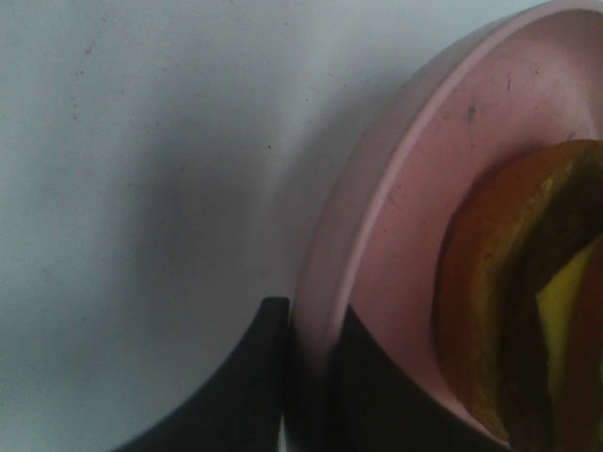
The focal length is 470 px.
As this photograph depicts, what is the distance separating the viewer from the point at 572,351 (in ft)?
0.350

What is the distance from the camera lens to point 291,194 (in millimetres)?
193

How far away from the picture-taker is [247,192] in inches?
7.20

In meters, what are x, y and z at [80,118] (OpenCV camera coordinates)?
(-0.071, -0.029, 0.153)

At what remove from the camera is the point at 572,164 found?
0.124 m

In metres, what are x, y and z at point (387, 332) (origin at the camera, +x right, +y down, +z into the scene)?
(0.023, 0.034, 0.128)

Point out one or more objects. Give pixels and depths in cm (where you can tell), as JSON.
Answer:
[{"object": "burger", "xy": [509, 312], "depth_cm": 11.9}, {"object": "pink plate", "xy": [396, 188]}]

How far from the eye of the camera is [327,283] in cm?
8.8

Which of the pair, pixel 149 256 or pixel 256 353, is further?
pixel 149 256

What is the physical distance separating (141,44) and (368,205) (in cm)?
11.7

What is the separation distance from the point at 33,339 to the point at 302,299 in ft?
0.328

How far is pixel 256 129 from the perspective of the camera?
185 mm

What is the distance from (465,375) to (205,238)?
9.9cm

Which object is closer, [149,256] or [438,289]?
[438,289]

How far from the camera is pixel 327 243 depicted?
0.302ft

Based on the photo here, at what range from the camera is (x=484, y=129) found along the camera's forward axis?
13.3 cm

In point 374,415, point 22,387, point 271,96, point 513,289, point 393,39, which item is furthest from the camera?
point 393,39

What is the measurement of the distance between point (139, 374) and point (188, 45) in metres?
0.117
